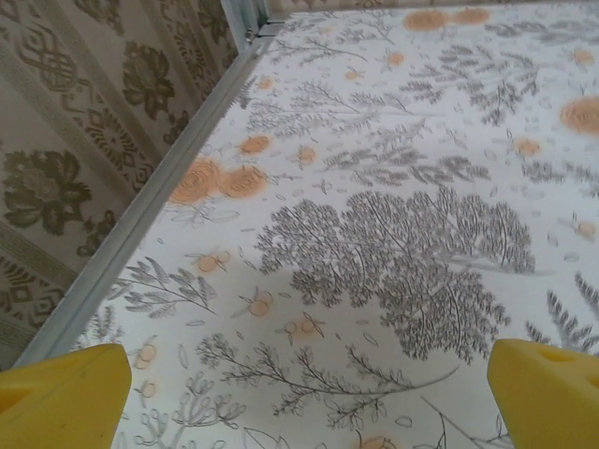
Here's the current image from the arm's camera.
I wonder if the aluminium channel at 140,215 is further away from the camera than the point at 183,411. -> yep
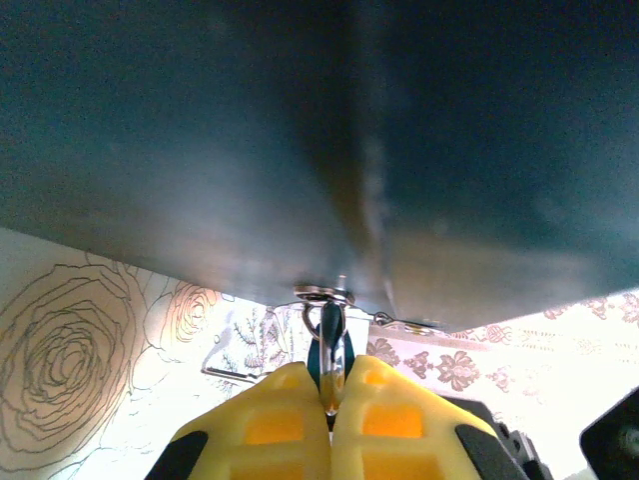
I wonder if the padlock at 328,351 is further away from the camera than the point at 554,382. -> nope
